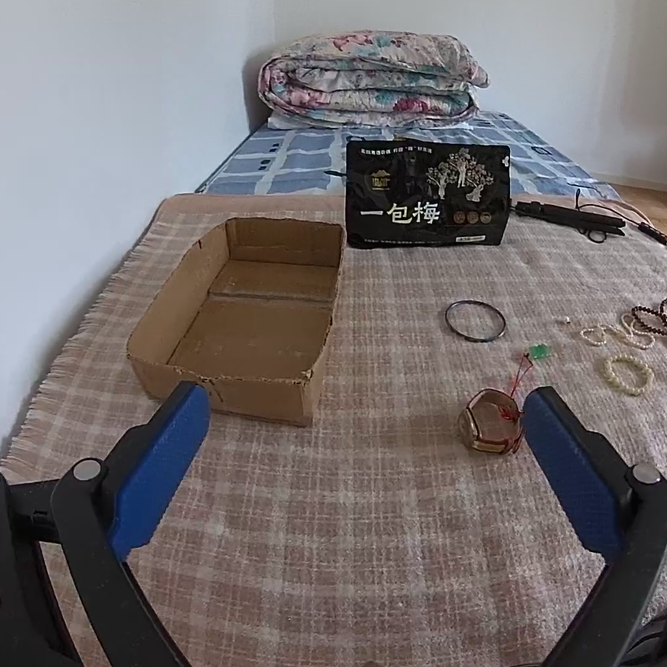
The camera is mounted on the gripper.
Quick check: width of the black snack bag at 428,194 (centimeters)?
14.8
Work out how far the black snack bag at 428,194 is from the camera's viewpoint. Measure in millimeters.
543
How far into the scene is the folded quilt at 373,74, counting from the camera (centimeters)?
116.0
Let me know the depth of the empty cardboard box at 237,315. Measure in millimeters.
431
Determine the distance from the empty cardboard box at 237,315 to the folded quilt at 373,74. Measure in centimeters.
101.4
